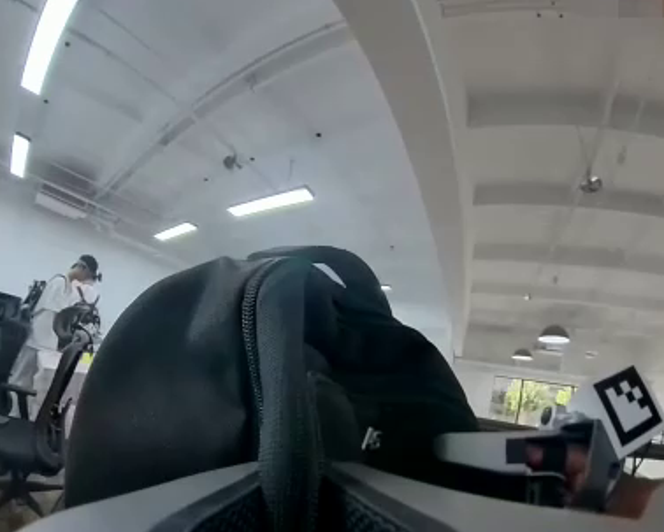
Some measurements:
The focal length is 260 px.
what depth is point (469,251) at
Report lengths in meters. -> 4.841m
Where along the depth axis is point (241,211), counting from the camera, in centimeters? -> 330.2cm
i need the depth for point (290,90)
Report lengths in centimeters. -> 252.7cm
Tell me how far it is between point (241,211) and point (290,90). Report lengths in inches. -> 59.5in
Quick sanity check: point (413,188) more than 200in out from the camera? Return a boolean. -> false
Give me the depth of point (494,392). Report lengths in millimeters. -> 6622mm
